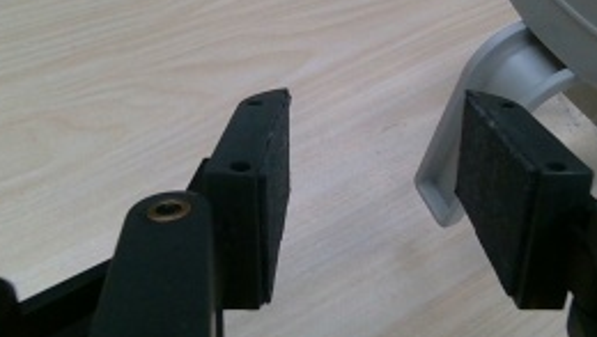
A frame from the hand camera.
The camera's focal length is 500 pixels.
Which lies at the greater depth: the spot at pixel x=400, y=95 or the spot at pixel x=285, y=324?
the spot at pixel x=400, y=95

Determine whether the spot at pixel x=481, y=306 is positioned farther from the camera than the spot at pixel x=343, y=191.
nope

Give me the range from the camera to the spot at pixel x=104, y=196.
about 20.5 centimetres

The spot at pixel x=421, y=33 is how far from the camera?
about 25.9 centimetres

What distance separates the spot at pixel x=92, y=92 from the camera?
about 23.4 centimetres

Find the real distance, not the image one, between the spot at pixel x=481, y=306 and the spot at pixel x=104, y=196.
about 15.0 centimetres

Distance between the spot at pixel x=400, y=95 and the spot at pixel x=92, y=92 please
about 14.2 centimetres

